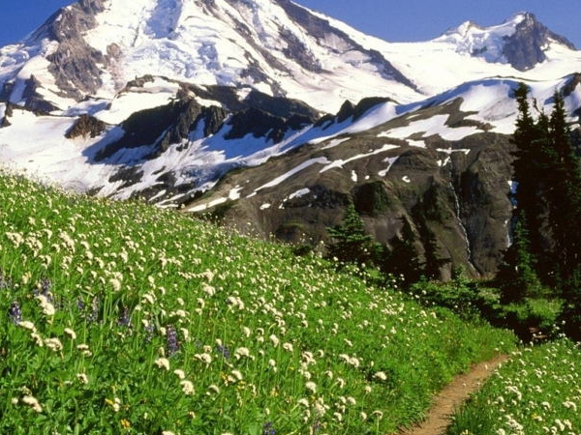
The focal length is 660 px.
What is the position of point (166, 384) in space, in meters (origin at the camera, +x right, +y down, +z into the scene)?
(-1.02, 1.37, 5.35)

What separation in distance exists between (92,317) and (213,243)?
1109cm

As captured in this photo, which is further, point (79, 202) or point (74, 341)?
point (79, 202)

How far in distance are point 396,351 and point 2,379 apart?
32.2 feet

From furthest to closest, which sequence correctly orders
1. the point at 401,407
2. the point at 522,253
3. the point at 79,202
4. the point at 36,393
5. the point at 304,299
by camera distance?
the point at 522,253
the point at 79,202
the point at 304,299
the point at 401,407
the point at 36,393

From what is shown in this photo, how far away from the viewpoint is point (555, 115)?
166ft

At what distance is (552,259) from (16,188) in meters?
42.1

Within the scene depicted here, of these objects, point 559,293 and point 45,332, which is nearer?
point 45,332

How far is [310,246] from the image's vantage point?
81.5 ft

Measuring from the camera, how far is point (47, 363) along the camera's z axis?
4.65 metres

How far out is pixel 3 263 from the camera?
18.9 feet

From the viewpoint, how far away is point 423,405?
11.7 meters

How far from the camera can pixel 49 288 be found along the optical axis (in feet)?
20.4

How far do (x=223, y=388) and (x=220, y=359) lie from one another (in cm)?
56

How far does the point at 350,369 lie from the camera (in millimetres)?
10182

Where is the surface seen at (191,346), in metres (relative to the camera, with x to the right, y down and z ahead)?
(-0.94, 1.21, 6.16)

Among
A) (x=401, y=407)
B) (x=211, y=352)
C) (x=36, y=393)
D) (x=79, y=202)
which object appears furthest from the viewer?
(x=79, y=202)

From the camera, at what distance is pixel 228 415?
18.8 feet

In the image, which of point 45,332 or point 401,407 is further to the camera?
point 401,407

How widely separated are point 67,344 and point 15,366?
0.70 metres

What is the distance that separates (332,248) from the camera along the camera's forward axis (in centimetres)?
2916

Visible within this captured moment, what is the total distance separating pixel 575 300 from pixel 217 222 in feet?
53.7

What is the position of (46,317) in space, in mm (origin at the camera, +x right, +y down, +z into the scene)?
(-2041, 840, 5413)
